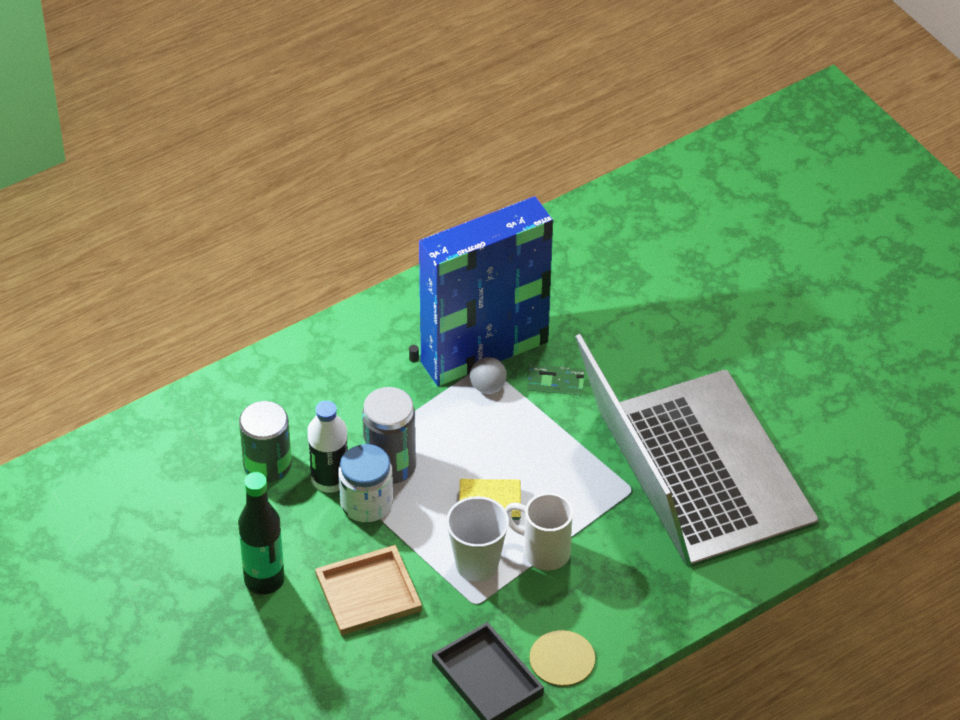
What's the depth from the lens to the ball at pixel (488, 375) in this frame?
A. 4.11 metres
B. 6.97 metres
A.
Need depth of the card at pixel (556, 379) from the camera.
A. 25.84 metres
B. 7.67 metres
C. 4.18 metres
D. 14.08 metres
C.
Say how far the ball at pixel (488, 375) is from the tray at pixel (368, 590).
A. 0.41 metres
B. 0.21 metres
A.
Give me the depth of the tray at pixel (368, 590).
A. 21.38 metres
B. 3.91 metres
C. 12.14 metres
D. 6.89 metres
B.
